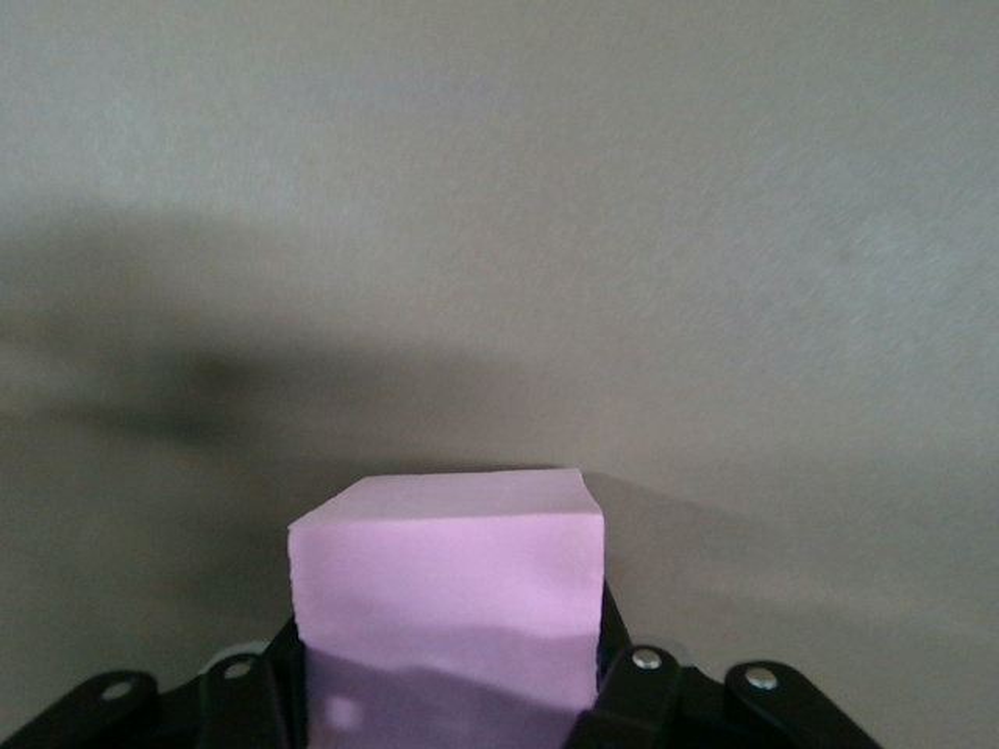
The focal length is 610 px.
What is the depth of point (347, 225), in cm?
17.9
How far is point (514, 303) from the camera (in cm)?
17.7
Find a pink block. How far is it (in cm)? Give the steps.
Position in the image: (445, 592)
Endpoints: (295, 609), (600, 609)
Size in the image = 600 - 295 = 305 px
Physical size: about 6.0 cm
Depth = focal length * physical size / size in the image = 610 * 6.0 / 305 = 12.0 cm
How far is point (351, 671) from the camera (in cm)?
11.9
